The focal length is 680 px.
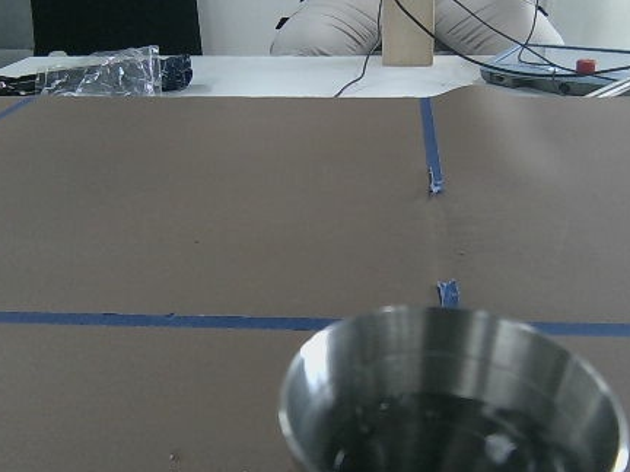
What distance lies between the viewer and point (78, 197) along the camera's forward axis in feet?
1.542

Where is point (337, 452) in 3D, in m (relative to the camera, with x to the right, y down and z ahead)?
(0.006, 0.054, 0.168)

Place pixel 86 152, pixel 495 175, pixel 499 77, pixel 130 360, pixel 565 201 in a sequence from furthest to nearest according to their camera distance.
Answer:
pixel 499 77
pixel 86 152
pixel 495 175
pixel 565 201
pixel 130 360

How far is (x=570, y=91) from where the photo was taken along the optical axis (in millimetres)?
1024

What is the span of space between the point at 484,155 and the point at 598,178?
3.44 inches

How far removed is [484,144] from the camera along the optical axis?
21.11 inches

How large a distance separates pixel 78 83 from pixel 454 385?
2.957ft

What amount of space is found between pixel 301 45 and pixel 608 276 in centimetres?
113.6

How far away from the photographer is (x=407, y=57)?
4.028ft

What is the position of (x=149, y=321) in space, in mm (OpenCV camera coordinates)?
(-79, 41, 331)

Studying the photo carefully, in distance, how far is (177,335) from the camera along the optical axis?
318mm

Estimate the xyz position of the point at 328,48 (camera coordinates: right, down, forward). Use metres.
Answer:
(0.029, -0.386, 1.398)

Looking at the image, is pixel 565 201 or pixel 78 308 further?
pixel 565 201

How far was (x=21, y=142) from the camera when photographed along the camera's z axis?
0.584 metres

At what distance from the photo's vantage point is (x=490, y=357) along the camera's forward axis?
0.582 feet

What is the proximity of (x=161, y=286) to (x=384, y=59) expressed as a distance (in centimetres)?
98.0

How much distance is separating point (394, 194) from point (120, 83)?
648mm

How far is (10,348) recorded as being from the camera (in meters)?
0.317

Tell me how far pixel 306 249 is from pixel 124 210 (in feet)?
0.439

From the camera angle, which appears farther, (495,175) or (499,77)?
(499,77)

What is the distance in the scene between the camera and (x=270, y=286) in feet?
1.163

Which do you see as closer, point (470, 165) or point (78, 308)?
point (78, 308)

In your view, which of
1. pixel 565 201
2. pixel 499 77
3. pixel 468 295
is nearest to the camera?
pixel 468 295
